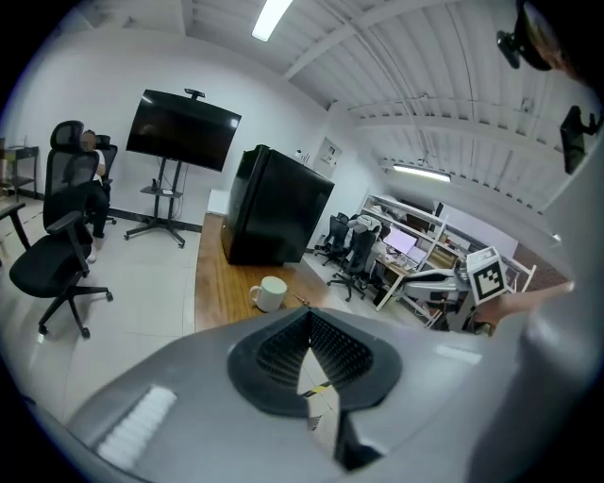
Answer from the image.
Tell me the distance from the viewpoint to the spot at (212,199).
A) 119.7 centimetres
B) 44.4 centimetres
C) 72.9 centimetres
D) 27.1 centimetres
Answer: A) 119.7 centimetres
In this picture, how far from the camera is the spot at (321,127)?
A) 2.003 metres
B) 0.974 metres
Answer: A) 2.003 metres
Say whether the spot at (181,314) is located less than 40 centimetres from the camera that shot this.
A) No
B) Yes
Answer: A) No
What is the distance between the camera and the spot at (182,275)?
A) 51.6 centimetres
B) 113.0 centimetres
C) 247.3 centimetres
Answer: B) 113.0 centimetres
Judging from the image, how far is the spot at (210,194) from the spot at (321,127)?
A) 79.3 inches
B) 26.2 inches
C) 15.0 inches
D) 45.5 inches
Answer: A) 79.3 inches
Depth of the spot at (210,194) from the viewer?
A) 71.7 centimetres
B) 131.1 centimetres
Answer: B) 131.1 centimetres
